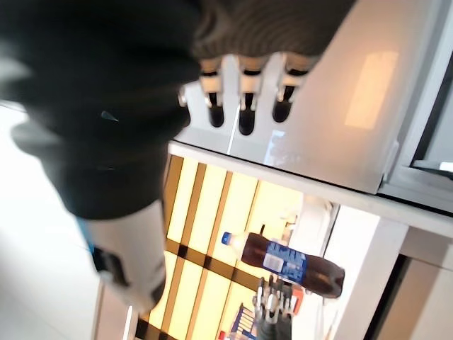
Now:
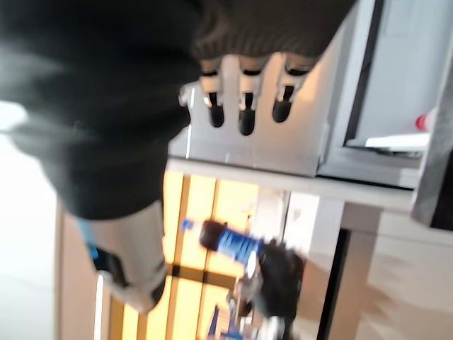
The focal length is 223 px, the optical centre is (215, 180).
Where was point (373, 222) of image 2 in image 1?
[438, 253]
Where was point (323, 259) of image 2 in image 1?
[373, 284]
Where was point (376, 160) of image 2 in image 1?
[447, 186]
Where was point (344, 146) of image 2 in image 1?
[411, 166]
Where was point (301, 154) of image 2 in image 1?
[362, 169]
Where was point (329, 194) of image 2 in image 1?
[391, 216]
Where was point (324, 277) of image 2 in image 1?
[371, 303]
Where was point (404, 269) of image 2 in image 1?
out of view
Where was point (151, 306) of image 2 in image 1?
on the gripper
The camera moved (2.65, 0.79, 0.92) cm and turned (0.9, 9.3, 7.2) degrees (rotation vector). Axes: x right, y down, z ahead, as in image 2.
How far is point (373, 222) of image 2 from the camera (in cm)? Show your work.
In image 1: (438, 253)
Lens distortion: small
With the camera's turn undone = (438, 253) rotated by (-0.9, -9.3, -7.2) degrees = (382, 224)
Parallax in x = 382 - 373 = 9 px, too small to triangulate
Estimated depth ≈ 39.0 cm
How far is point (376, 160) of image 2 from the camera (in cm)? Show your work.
In image 1: (447, 186)
Lens distortion: small
With the camera's turn undone = (447, 186) rotated by (-0.9, -9.3, -7.2) degrees = (381, 165)
Parallax in x = 381 - 376 = 5 px, too small to triangulate
Estimated depth ≈ 45.8 cm
